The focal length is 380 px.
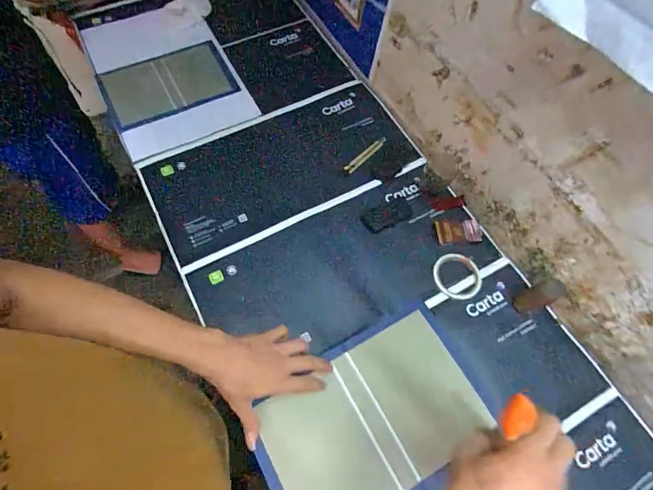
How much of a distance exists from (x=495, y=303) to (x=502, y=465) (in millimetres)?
507

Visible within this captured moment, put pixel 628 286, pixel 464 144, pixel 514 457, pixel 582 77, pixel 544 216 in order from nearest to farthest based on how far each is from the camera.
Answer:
pixel 514 457
pixel 582 77
pixel 628 286
pixel 544 216
pixel 464 144

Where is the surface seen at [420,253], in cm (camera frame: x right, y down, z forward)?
(19.9, 1.6, 81.8)

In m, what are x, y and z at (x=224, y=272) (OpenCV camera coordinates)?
(-0.210, 0.056, 0.767)

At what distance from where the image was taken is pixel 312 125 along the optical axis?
95.8 cm

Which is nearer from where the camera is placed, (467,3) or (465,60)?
(467,3)

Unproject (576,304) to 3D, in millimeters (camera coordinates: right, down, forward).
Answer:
(477, 112, 756)

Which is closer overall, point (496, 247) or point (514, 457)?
point (514, 457)

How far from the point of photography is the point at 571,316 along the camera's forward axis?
0.775 meters

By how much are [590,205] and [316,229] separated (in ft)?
1.609

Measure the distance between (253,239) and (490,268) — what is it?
1.665ft

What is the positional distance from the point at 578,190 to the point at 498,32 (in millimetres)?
305

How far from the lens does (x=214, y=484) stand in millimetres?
483

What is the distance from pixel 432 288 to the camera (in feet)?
2.594

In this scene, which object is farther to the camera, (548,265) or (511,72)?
(548,265)

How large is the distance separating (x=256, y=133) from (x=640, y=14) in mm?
726

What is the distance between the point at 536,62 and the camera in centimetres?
61.3

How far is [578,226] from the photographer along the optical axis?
0.680 meters

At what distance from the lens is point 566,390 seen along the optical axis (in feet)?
2.422

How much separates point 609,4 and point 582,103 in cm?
17.7

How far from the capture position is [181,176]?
34.83 inches

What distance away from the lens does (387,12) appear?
34.98 inches

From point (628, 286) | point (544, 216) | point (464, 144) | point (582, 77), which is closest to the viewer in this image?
point (582, 77)
